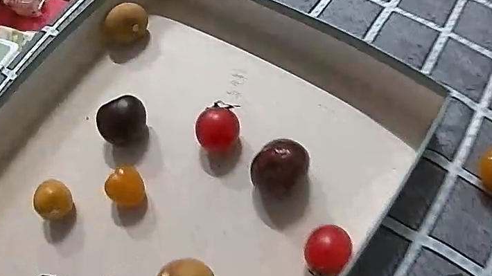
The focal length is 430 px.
In reality, the red cherry tomato at x=327, y=253 is 2 cm wide.
The red cherry tomato at x=327, y=253 appears at a camera distance of 18 cm.
